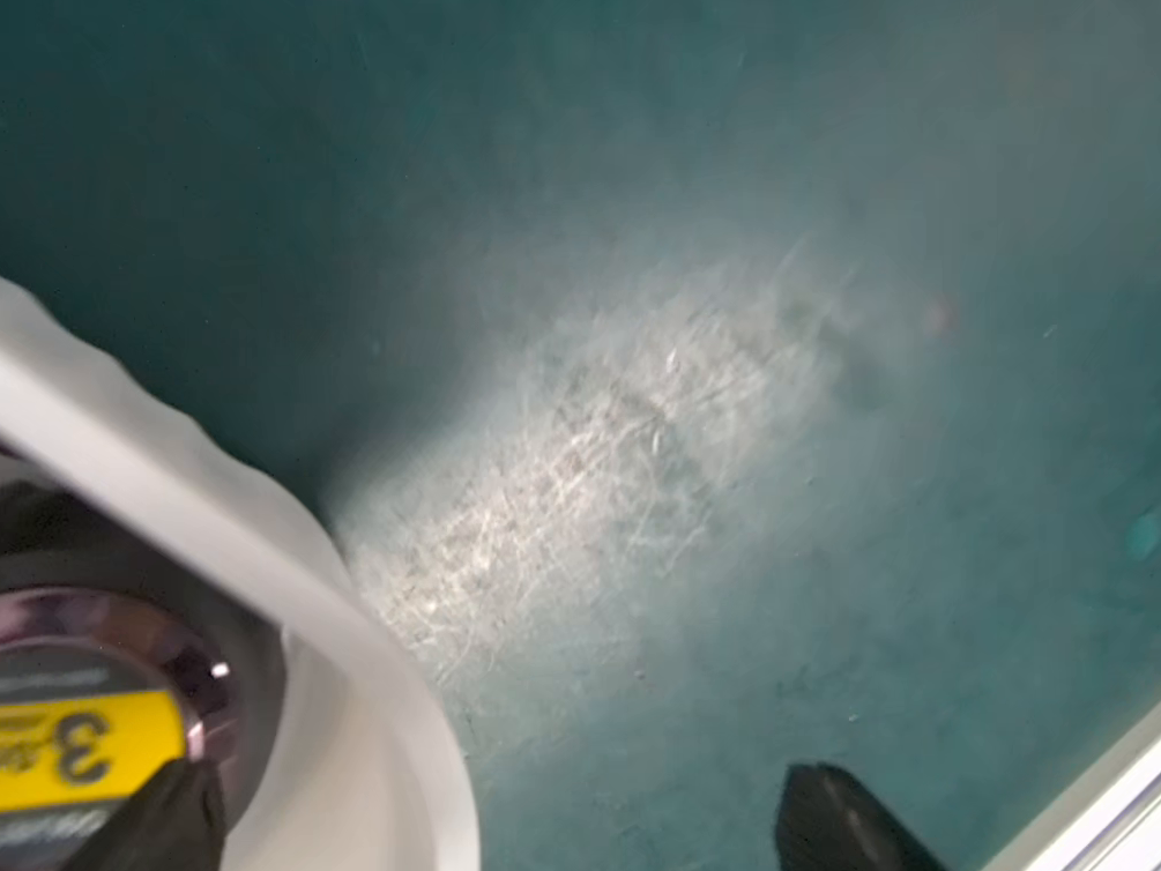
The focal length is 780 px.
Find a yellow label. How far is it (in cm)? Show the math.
Pixel: (81, 747)
Endpoints: (35, 702), (49, 805)
Size in the image = sqrt((49 - 35)^2 + (805 - 702)^2) = 104 px
True size ≈ 1.4 cm
Distance = focal length * true size / size in the image = 780 * 1.4 / 104 = 10.5 cm
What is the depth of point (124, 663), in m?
0.11
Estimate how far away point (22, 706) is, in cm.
10.5
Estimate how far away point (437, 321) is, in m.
0.15
